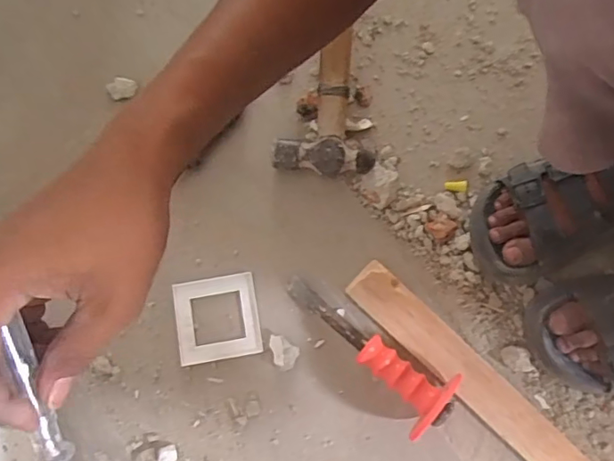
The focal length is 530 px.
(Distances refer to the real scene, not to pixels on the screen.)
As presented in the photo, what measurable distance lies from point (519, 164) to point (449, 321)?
0.636ft

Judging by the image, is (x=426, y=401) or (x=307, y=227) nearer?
(x=426, y=401)

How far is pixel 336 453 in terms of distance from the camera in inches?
21.49

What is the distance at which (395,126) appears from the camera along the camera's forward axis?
61.1 centimetres

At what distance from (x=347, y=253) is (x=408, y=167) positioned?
0.12 m

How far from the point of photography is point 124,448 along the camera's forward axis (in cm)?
55.1

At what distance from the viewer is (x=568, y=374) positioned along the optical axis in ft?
1.73

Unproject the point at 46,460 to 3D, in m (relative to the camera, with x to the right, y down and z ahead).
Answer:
(-0.126, 0.112, 0.263)

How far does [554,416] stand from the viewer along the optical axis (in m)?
0.54

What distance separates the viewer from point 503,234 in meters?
0.54

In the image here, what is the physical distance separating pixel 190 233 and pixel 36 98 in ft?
0.82

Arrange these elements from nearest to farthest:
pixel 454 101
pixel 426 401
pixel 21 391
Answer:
pixel 21 391
pixel 426 401
pixel 454 101

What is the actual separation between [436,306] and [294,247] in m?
0.17

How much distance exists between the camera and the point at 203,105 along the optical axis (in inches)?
10.48

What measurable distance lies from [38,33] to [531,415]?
2.314ft

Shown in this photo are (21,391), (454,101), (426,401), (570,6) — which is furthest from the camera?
(454,101)

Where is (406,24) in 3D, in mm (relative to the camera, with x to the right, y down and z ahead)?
(121, -248, 632)

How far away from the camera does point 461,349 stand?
552 millimetres

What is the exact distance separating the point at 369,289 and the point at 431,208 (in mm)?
113

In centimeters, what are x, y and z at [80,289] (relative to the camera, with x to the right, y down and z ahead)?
(-10.2, 2.7, 24.4)

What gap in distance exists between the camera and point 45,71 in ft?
2.08

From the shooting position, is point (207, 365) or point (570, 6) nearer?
point (570, 6)

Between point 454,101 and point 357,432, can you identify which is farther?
point 454,101
